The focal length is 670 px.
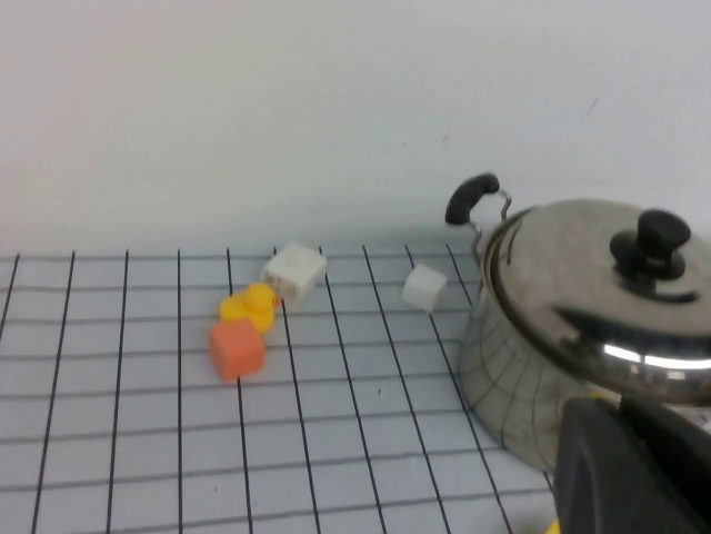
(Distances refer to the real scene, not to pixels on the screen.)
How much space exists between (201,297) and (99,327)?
96 millimetres

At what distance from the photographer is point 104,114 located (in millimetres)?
586

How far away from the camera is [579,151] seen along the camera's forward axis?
736mm

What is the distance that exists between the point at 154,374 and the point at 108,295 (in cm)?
10.5

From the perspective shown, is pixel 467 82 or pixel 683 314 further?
pixel 467 82

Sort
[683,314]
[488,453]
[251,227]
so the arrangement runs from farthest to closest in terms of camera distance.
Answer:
1. [251,227]
2. [488,453]
3. [683,314]

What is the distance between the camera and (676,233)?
1.566 ft

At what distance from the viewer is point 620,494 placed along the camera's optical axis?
79 mm

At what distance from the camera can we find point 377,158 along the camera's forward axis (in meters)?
0.683

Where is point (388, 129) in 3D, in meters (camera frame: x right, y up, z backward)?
(0.036, 0.145, -0.662)

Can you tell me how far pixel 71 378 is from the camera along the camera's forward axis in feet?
1.817

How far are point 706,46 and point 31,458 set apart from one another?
0.719 meters

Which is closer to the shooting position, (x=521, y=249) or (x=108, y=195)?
(x=521, y=249)

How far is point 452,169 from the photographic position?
0.714 m

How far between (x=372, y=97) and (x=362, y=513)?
369mm

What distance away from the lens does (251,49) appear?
57.6 centimetres

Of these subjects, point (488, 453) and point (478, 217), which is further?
point (478, 217)

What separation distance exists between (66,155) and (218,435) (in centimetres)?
28.6

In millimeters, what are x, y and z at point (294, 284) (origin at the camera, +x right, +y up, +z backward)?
(-54, -8, -643)

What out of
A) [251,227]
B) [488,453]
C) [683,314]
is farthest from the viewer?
[251,227]

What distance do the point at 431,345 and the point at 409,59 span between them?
0.268 m

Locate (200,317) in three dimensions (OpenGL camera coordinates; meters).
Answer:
(-0.141, -0.039, -0.627)

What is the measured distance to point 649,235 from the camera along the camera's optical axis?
1.578 ft
